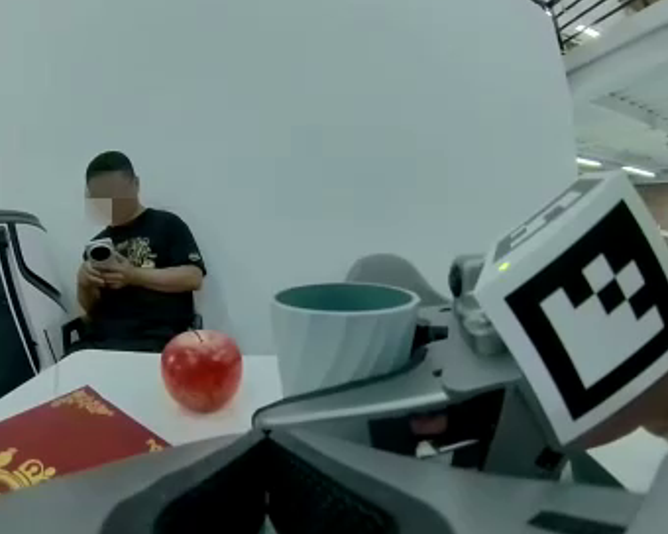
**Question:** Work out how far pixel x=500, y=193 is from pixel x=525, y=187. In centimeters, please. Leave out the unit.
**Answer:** 14.9

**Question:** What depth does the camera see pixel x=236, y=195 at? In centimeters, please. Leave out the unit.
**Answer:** 109.3

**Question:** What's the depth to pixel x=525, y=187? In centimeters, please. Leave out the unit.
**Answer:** 127.5

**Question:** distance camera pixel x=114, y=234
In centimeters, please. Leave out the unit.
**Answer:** 90.3

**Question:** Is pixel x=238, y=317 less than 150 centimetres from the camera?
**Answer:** yes

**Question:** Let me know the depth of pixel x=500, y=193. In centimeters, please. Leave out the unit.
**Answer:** 125.8

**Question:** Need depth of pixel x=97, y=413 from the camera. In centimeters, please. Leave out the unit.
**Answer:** 15.3

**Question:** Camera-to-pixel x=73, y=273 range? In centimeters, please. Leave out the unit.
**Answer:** 97.4

